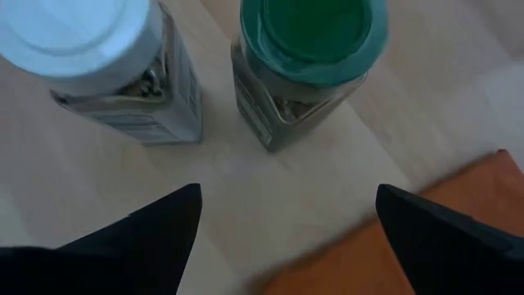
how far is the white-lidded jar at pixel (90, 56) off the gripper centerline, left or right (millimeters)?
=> For the fingers to line up with the white-lidded jar at pixel (90, 56), the hand should shift 57 mm left.
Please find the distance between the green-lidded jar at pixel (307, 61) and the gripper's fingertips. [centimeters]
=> The Euclidean distance from the gripper fingertips to the green-lidded jar at pixel (307, 61) is 5.6 cm.
